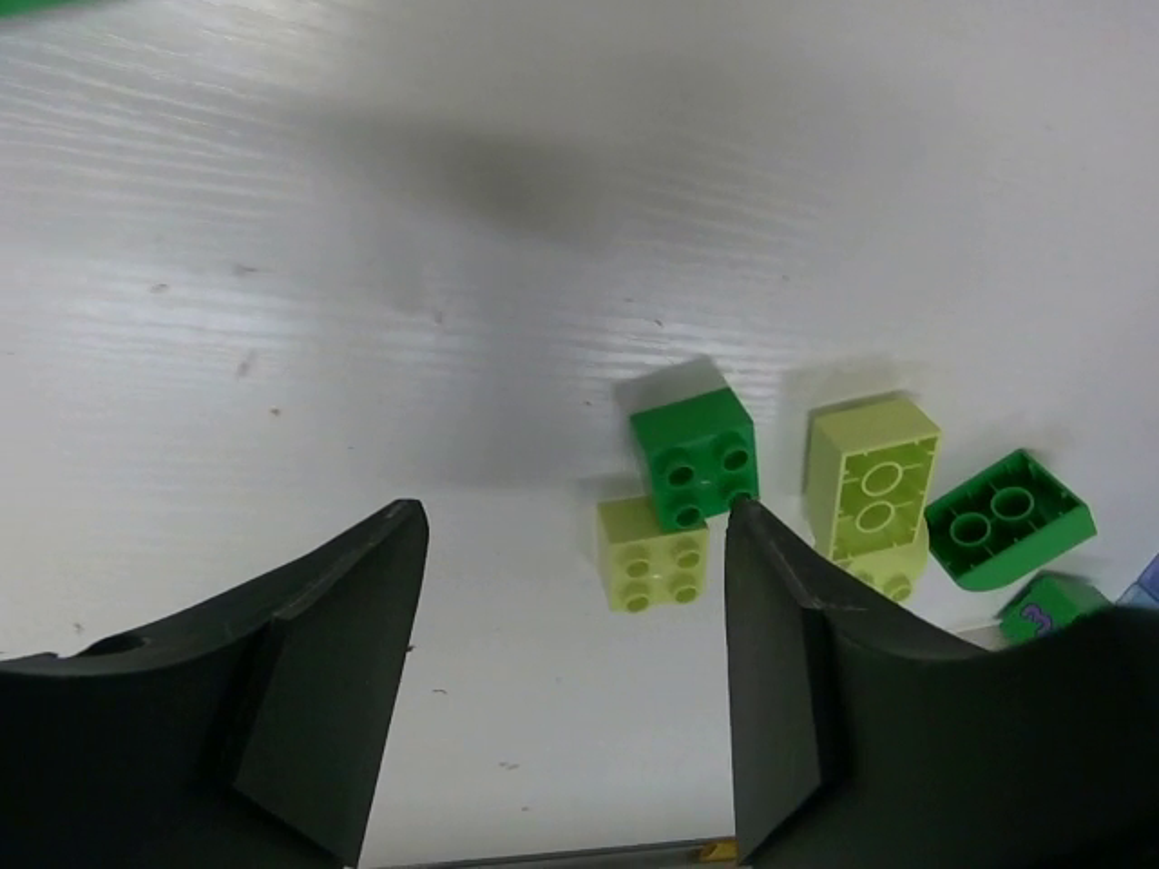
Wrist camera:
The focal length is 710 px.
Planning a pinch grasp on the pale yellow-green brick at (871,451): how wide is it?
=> 36 millimetres or so.
